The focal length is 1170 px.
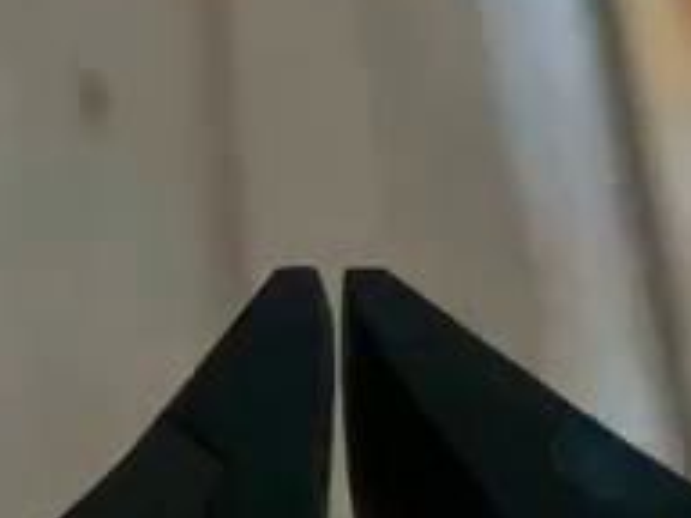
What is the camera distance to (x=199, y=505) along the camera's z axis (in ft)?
0.216

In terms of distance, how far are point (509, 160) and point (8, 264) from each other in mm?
176

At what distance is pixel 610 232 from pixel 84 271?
7.43 inches

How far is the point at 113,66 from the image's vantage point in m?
0.346

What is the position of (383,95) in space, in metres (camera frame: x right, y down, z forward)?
(0.012, -0.055, 0.389)

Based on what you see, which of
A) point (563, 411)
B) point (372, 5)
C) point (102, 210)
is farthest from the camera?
point (372, 5)

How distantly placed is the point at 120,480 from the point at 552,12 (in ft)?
1.273

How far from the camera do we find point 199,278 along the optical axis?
0.345 meters

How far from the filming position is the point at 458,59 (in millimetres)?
407

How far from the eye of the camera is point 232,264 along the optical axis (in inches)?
13.81

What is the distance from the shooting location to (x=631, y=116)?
9.54 inches

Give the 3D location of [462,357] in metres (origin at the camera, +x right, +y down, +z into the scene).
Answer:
(0.008, 0.007, 0.087)

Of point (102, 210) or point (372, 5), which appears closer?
point (102, 210)

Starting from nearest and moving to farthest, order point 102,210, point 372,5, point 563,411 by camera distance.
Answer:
point 563,411 < point 102,210 < point 372,5

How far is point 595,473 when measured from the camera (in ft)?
0.232

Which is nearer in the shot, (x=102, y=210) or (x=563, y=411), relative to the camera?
(x=563, y=411)

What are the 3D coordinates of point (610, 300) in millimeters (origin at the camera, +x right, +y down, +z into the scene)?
(89, 13, 412)

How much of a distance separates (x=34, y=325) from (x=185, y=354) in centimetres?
4.4

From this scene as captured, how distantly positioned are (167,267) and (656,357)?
15.4 centimetres

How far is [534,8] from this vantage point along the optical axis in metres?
0.428

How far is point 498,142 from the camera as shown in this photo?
0.406 metres

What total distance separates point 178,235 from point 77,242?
0.100ft
